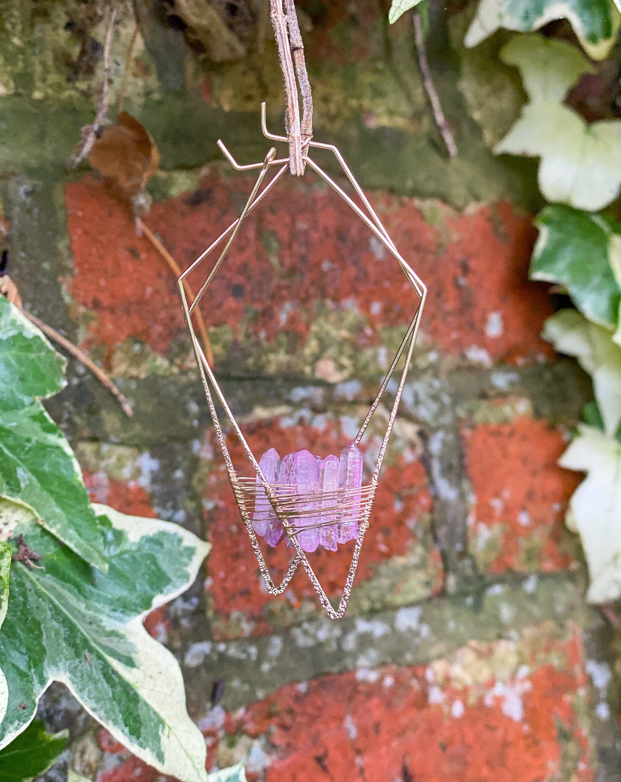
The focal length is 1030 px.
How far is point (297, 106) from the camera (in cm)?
32.4
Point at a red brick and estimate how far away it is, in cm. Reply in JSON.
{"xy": [304, 281], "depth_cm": 45.9}
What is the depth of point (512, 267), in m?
0.511
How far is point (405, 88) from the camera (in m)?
0.484
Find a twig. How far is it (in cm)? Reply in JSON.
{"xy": [102, 105], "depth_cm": 41.2}
